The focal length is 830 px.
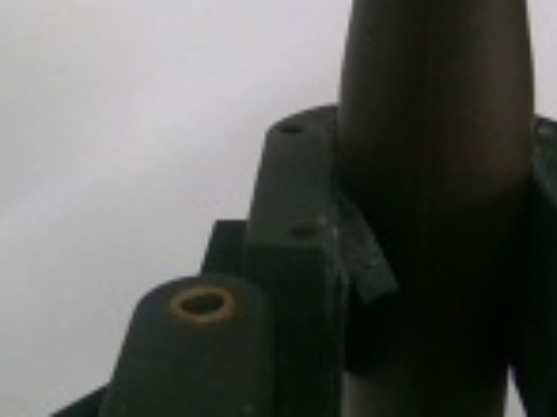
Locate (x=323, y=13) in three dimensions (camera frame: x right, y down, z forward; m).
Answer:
(0.016, -0.067, 0.281)

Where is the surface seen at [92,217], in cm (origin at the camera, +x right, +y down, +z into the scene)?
(-4.9, 0.2, 22.1)

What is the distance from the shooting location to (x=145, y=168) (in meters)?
0.23

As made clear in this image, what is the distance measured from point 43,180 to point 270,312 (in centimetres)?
15.9

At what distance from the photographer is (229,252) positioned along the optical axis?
3.50 inches

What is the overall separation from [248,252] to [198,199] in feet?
0.52

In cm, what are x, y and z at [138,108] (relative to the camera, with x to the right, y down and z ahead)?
(-4.0, -2.9, 23.8)

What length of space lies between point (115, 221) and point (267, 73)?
72 mm

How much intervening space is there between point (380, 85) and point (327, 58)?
0.637ft

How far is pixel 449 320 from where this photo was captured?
8.7 cm

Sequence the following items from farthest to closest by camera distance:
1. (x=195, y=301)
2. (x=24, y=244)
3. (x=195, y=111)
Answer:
(x=195, y=111), (x=24, y=244), (x=195, y=301)

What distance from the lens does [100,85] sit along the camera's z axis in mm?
236

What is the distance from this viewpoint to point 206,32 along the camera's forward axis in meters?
0.26

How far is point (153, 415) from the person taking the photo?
0.202ft

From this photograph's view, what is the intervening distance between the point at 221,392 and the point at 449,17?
4.2cm

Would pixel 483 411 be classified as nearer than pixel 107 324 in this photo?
Yes

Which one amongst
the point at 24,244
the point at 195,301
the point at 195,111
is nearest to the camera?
the point at 195,301

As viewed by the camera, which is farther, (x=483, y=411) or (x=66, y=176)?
(x=66, y=176)

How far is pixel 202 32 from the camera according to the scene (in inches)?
10.12

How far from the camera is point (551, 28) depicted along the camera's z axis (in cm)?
32.9

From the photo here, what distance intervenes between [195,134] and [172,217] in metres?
0.03

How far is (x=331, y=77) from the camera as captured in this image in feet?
0.89

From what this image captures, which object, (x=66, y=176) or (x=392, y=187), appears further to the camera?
(x=66, y=176)
